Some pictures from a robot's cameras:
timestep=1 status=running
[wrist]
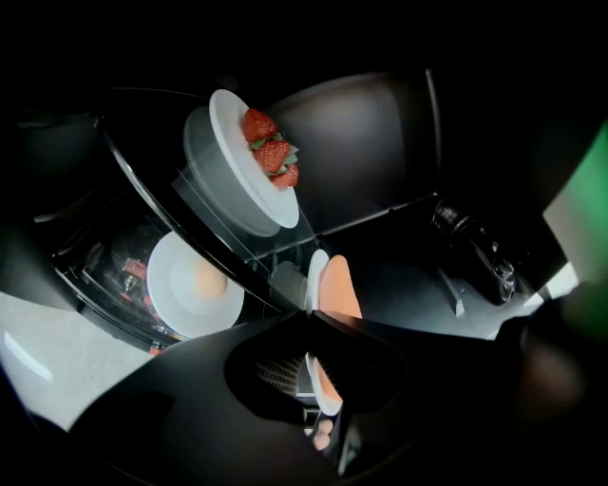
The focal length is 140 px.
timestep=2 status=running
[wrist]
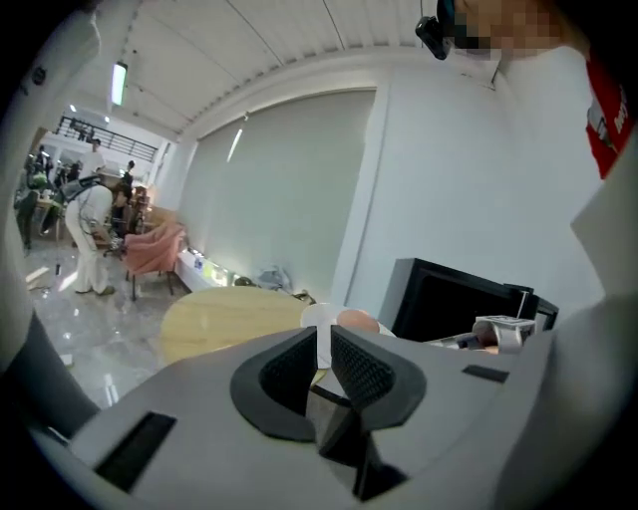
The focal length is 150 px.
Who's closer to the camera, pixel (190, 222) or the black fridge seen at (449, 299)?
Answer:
the black fridge seen at (449, 299)
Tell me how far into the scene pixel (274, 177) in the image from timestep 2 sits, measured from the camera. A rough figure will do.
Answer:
125 cm
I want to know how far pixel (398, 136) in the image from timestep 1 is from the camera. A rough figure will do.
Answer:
20 cm
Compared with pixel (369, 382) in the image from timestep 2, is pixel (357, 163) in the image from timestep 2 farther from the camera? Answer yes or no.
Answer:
yes
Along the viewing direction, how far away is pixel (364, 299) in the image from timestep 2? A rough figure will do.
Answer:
76 cm
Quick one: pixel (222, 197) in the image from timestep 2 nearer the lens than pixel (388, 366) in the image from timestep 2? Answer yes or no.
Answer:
no
